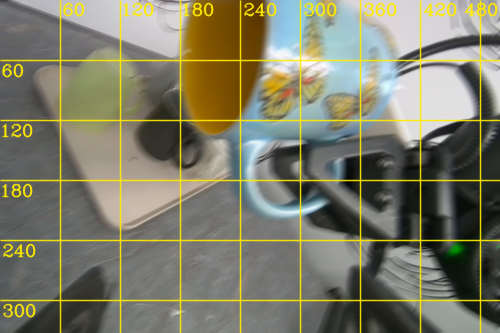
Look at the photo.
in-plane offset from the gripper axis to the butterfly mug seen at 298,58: 0.029 m to the right; 0.067 m up
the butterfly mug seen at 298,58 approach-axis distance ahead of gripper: 0.044 m
